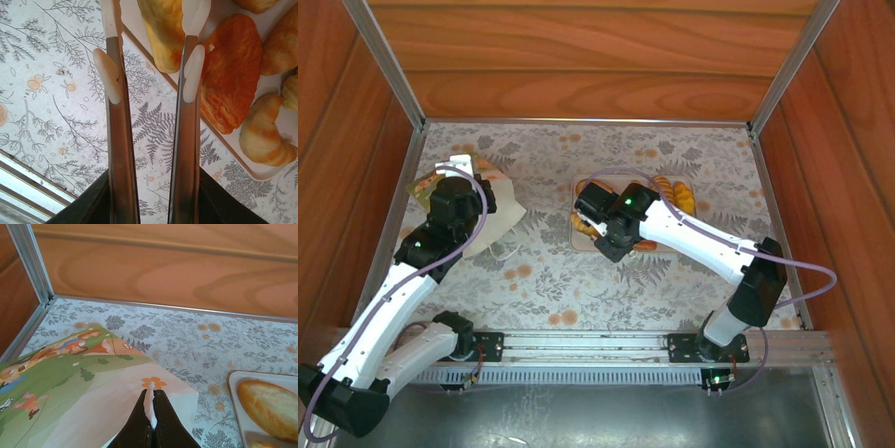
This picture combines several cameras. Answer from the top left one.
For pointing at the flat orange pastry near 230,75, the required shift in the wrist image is up.
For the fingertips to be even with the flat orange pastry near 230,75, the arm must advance 127 millimeters.
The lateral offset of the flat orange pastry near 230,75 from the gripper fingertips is 87 millimeters right.
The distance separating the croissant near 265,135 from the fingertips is 211 millimeters.
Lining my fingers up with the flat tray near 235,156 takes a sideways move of 129 millimeters right.
